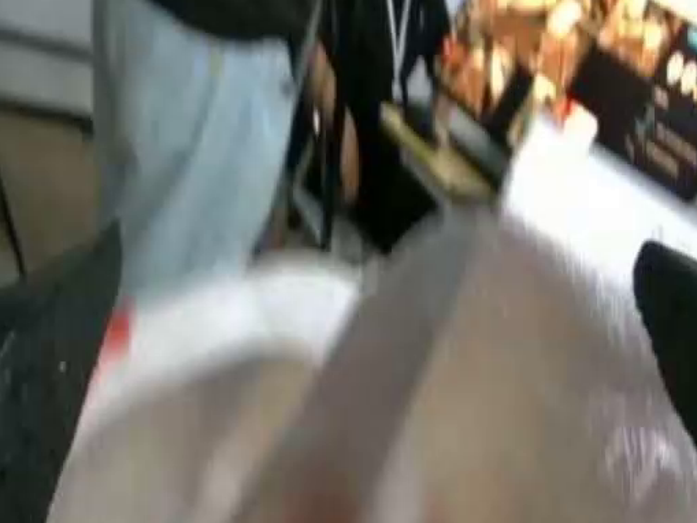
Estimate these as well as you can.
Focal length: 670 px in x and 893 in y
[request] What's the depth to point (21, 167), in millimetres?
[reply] approximately 2197 millimetres
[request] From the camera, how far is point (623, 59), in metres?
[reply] approximately 1.248 metres
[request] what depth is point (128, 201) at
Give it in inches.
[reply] approximately 39.5 inches
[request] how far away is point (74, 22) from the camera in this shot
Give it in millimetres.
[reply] approximately 2379 millimetres
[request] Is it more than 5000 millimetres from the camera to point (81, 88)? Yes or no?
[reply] no
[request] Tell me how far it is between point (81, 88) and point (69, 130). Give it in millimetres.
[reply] approximately 149 millimetres
